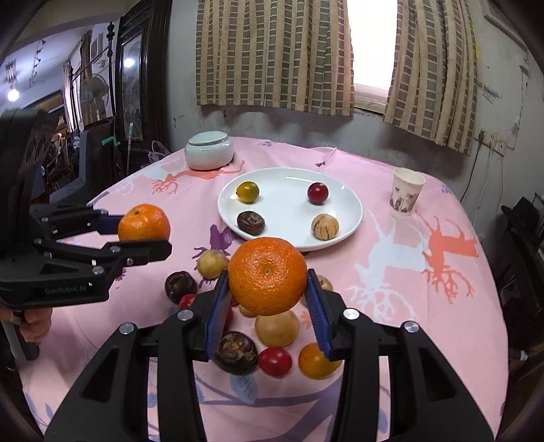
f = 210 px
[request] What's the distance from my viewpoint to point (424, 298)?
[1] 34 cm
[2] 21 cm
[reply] 2
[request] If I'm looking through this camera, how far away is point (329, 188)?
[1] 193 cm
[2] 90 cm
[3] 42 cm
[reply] 3
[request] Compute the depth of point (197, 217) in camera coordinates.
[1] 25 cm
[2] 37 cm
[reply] 2
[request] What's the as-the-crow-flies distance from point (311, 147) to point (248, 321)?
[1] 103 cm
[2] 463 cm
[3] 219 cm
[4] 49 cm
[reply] 1
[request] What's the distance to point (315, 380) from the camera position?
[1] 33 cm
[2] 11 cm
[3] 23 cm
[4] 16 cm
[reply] 4
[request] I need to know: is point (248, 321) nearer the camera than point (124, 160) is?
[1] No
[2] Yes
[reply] 2
